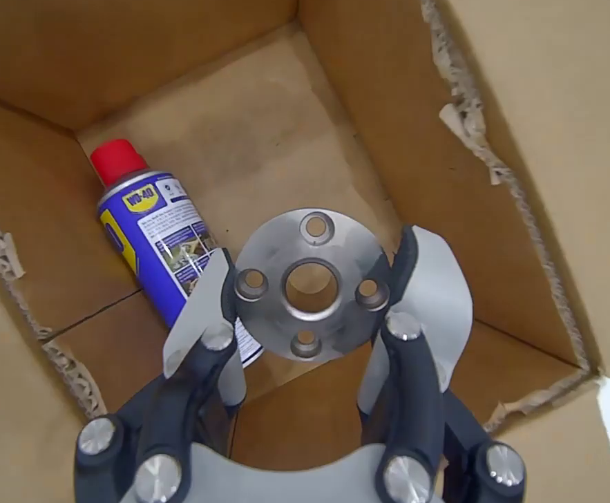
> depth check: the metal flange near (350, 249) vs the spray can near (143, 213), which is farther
The spray can.
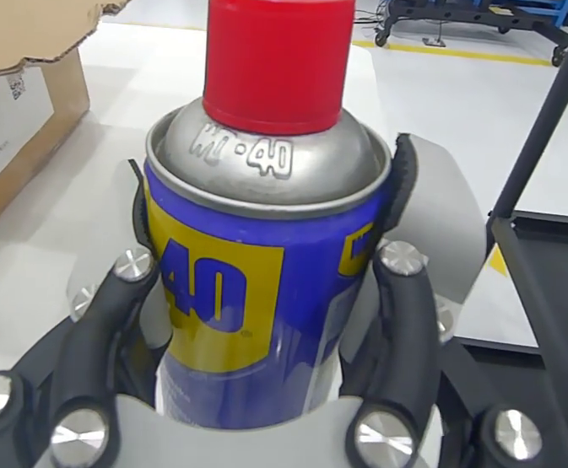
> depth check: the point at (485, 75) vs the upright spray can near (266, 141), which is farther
The point at (485, 75).
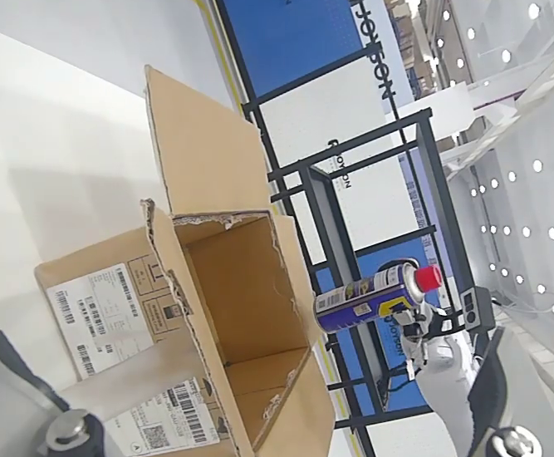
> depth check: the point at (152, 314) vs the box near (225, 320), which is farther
The box near (225, 320).
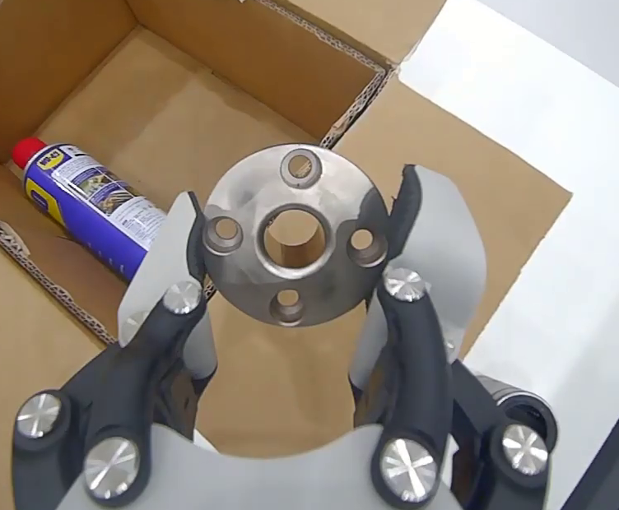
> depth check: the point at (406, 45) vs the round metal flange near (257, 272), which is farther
The point at (406, 45).
